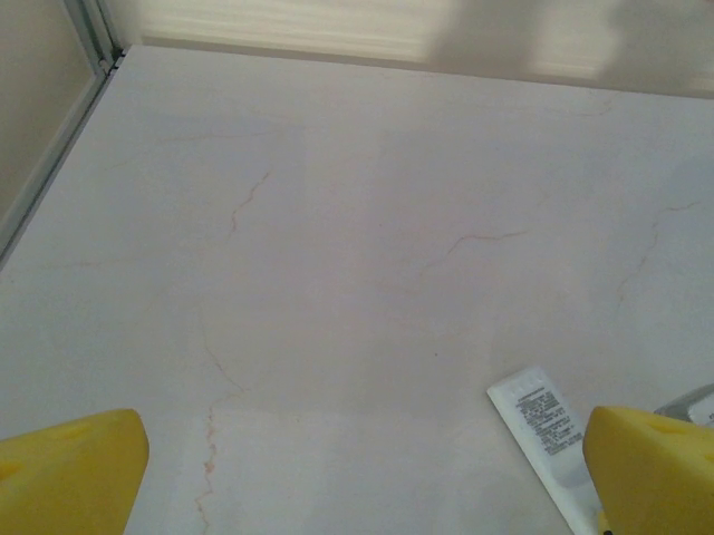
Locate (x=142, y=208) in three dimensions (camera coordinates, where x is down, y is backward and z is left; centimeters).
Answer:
(-5.5, -41.1, 20.3)

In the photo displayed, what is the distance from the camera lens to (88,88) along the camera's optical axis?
54.6 centimetres

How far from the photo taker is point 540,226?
0.443m

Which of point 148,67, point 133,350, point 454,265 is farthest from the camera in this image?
point 148,67

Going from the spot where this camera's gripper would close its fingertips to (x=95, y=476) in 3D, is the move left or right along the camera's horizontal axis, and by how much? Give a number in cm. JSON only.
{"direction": "left", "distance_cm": 4.9}

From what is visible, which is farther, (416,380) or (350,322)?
(350,322)

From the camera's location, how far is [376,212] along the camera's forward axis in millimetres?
434

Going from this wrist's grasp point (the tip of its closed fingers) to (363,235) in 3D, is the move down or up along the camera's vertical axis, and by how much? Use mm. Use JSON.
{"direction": "up", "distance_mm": 64}

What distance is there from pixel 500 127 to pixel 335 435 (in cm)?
40.9

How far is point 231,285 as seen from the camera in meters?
0.373

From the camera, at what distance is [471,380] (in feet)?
1.128

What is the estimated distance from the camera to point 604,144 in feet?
1.740

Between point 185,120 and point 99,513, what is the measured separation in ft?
1.570

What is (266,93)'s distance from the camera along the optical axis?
1.733 feet

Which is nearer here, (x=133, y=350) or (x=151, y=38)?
(x=133, y=350)

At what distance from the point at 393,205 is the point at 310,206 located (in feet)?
0.270

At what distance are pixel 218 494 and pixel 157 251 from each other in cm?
21.0

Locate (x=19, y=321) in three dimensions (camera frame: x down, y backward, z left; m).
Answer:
(0.043, -0.337, 0.263)

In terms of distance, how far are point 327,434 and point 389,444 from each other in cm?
4.5

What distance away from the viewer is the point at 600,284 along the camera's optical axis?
408 mm

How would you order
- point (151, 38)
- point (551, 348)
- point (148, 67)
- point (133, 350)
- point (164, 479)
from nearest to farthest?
point (164, 479), point (133, 350), point (551, 348), point (148, 67), point (151, 38)

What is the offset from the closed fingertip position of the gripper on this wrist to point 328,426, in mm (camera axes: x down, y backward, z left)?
(80, -221, 22)

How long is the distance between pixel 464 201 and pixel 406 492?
0.925ft

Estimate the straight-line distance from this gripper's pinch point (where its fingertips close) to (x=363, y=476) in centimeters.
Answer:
23.1

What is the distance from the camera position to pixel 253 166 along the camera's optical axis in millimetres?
454

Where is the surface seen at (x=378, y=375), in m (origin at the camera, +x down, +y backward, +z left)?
(0.084, -0.340, -0.016)
